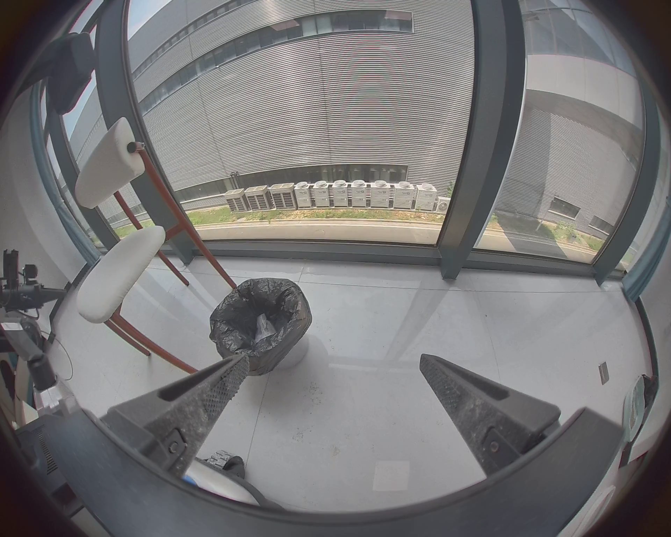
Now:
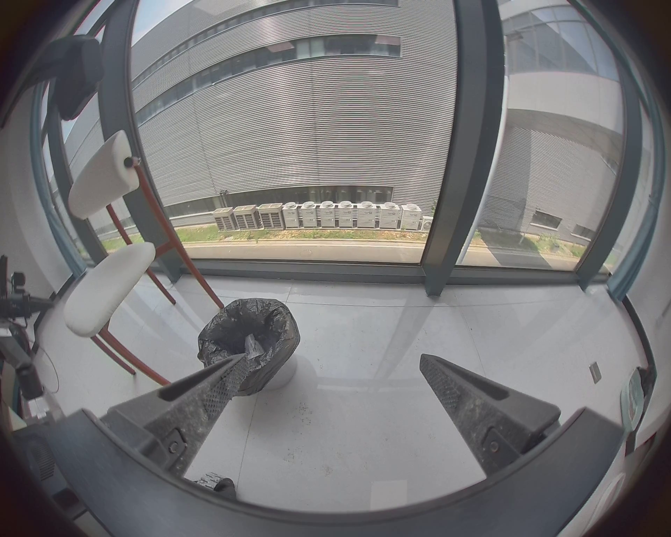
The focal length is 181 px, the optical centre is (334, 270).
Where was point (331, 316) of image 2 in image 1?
[343, 297]
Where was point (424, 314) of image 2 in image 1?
[438, 297]
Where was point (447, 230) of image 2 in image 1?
[464, 212]
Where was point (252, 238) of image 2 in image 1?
[264, 219]
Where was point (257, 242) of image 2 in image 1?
[270, 222]
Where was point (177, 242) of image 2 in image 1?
[188, 224]
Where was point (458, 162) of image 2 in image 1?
[476, 141]
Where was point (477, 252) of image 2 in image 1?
[493, 236]
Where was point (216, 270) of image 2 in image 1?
[228, 251]
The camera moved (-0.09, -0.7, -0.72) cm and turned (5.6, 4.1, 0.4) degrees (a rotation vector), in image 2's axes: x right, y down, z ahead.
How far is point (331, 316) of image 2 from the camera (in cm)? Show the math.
Match in image 1: (343, 297)
Lens distortion: small
With the camera's turn undone = (343, 297) rotated by (-5.6, -4.1, -0.4) degrees = (330, 315)
Parallax in x = 330 - 331 = -1 px, too small to triangulate
Depth ~ 72.9 cm
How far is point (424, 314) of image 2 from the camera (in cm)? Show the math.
Match in image 1: (438, 297)
Lens distortion: too large to triangulate
Depth ~ 70.5 cm
